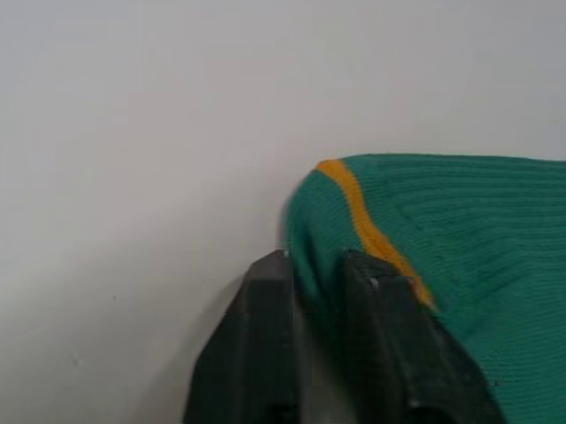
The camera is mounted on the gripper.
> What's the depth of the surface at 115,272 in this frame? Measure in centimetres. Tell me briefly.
From where the picture was taken, the surface at 115,272 is about 9.1 centimetres away.
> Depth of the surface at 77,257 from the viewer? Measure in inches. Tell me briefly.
The surface at 77,257 is at a depth of 3.6 inches.
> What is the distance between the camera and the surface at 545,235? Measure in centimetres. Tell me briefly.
The surface at 545,235 lies at roughly 12.4 centimetres from the camera.
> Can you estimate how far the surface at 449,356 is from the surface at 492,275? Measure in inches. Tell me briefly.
A string stretched from the surface at 492,275 to the surface at 449,356 would measure 2.2 inches.
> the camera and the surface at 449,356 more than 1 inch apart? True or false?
true
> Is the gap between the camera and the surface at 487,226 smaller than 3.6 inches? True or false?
false
